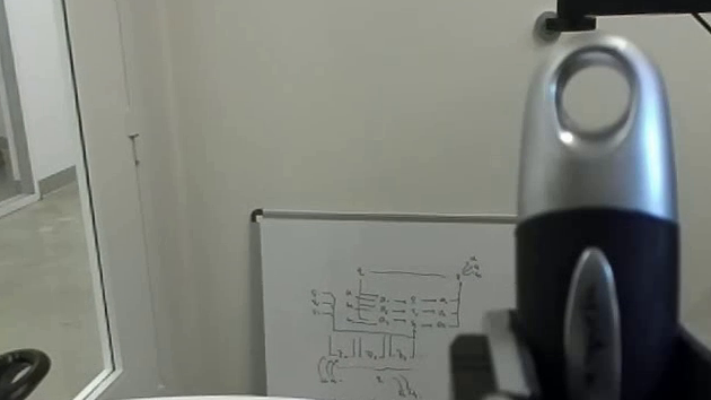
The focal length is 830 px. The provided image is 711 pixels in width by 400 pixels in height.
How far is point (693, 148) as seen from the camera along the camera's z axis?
1.827 meters

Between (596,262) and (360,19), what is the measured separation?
176.0cm

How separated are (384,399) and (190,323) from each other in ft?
1.746

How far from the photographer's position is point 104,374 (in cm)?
170.7

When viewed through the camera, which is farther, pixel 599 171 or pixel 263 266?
pixel 263 266

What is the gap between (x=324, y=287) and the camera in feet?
6.770

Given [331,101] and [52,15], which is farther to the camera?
[331,101]

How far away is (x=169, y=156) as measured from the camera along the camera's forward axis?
1.999 m

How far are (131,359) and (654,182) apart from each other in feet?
5.795

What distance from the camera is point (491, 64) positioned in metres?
1.842

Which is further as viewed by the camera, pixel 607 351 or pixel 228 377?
pixel 228 377

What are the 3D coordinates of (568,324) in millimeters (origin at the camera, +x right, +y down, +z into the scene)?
(38, 22, 145)

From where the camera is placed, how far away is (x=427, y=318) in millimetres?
2055

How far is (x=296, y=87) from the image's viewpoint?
192.0 cm

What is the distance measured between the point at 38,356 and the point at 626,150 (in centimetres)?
50.3

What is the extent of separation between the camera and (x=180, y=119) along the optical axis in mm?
1975

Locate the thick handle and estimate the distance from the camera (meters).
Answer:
[633, 340], 0.142 meters

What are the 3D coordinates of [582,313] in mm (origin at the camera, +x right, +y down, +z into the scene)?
(40, 20, 143)
